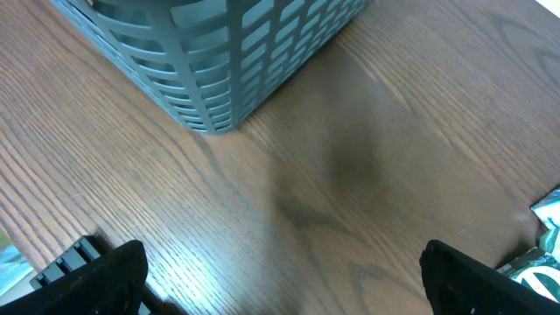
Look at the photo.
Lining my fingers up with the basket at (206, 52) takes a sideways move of 41 millimeters left.
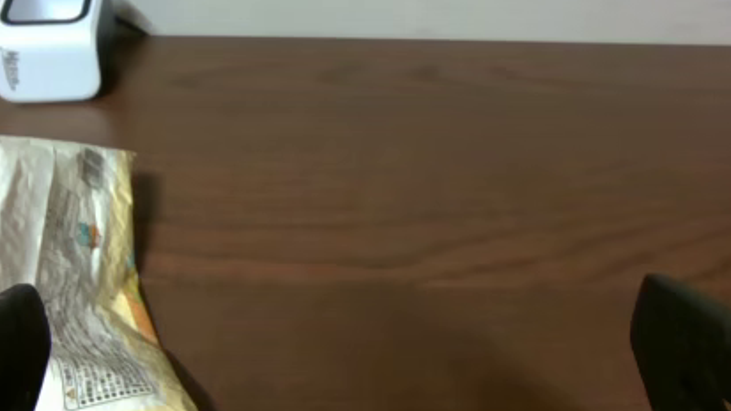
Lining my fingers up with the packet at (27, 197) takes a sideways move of 142 millimeters left.
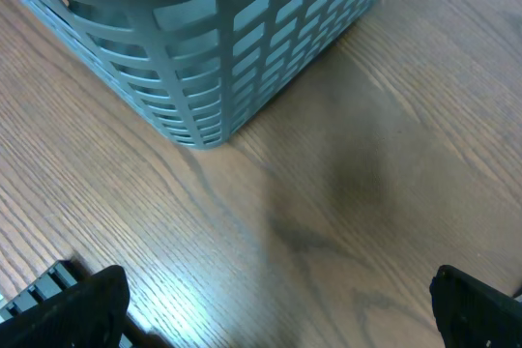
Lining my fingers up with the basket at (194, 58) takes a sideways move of 44 millimeters left.
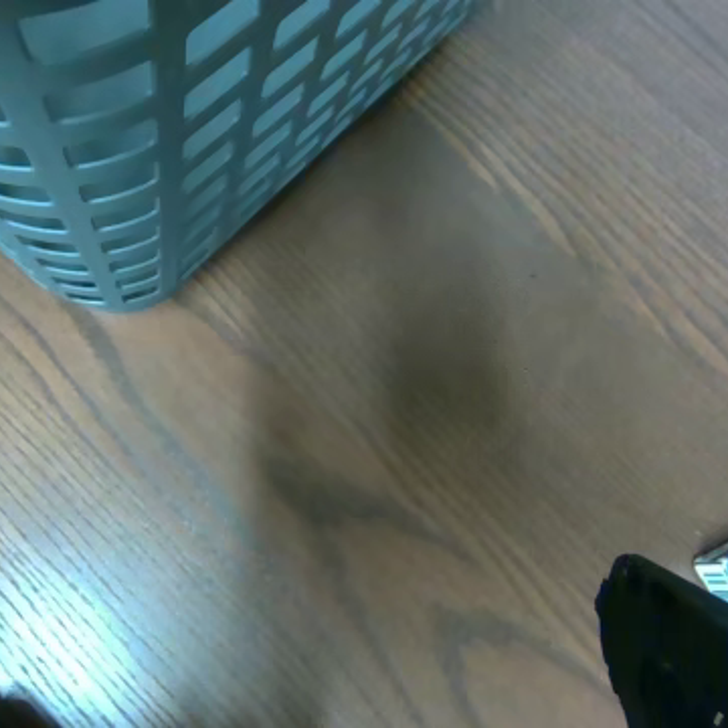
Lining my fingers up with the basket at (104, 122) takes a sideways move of 44 millimeters left.
